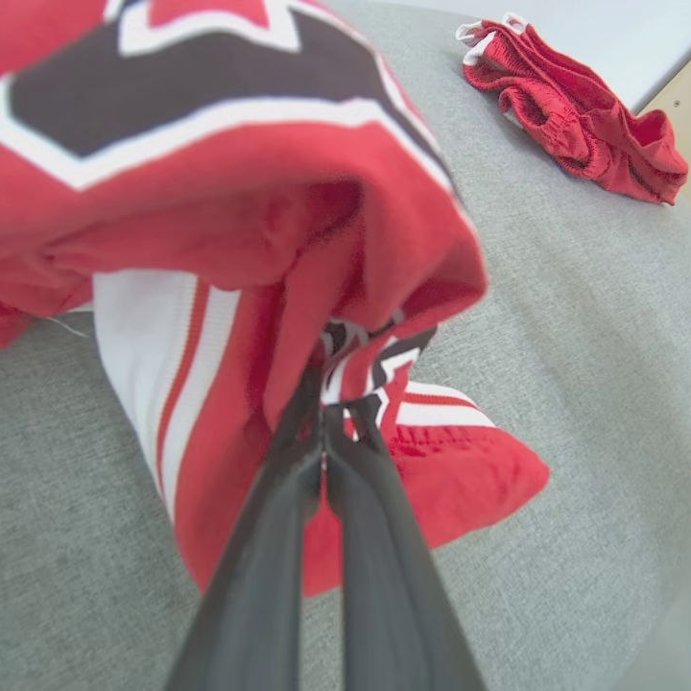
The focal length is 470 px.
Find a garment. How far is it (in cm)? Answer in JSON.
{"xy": [611, 147], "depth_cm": 31.0}
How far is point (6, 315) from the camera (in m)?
0.127
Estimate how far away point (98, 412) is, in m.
0.131
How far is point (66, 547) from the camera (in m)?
0.115
